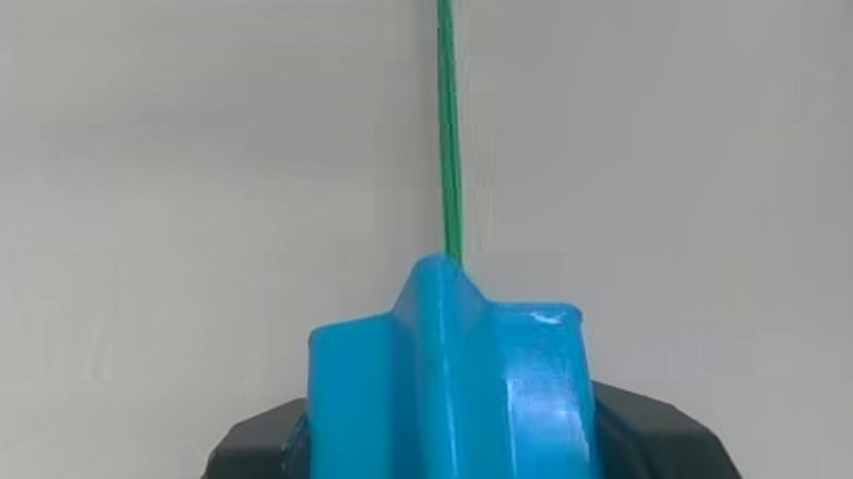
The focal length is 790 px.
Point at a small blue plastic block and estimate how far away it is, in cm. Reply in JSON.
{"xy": [450, 412], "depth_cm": 7.5}
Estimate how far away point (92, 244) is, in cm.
13.2
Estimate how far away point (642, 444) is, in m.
0.074
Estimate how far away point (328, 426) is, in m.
0.086
